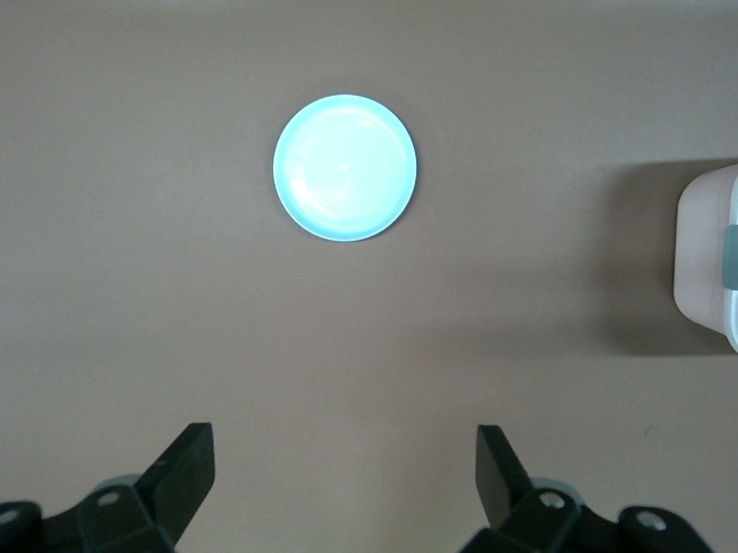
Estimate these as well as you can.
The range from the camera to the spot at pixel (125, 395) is 653 millimeters.
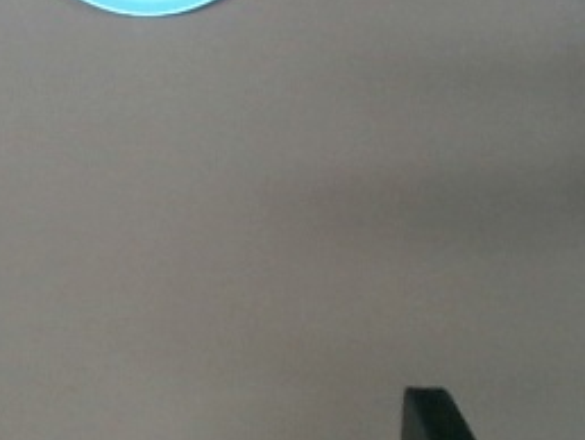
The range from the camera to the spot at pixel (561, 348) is 652 millimeters.
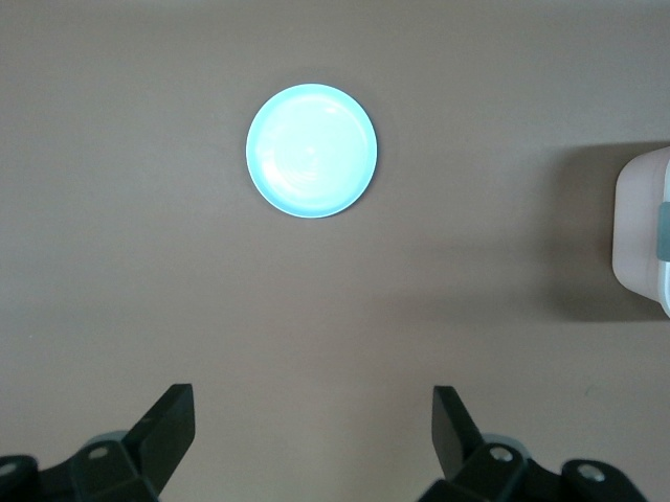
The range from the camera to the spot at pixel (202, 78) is 584 millimeters.
